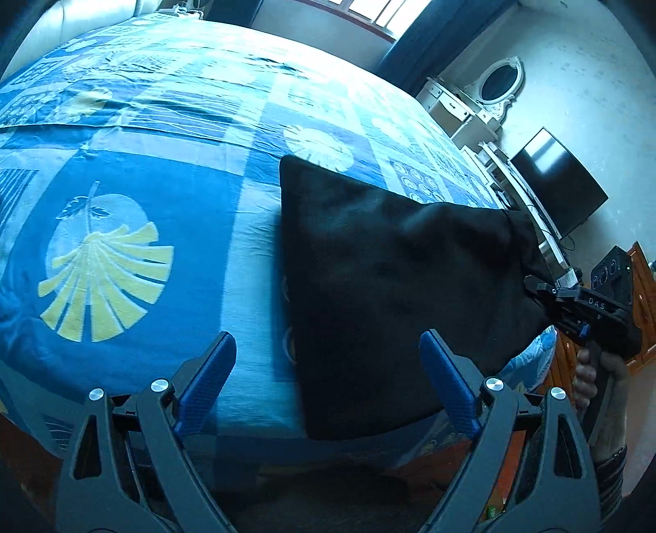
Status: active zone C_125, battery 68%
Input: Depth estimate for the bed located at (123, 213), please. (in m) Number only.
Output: 0.160
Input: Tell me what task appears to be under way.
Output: Someone seems to be handling a black piece of fabric with hand-held grippers, perhaps to fold or spread it.
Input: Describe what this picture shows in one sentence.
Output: A wide-angle view of a bedroom shows two gripper jaws in front of a bed with blue patterned bedding, where a black piece of fabric is held at one side by another hand-held gripper.
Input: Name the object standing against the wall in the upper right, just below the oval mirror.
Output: It is a flat-screen TV with a dark screen.
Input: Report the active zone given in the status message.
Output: C_125
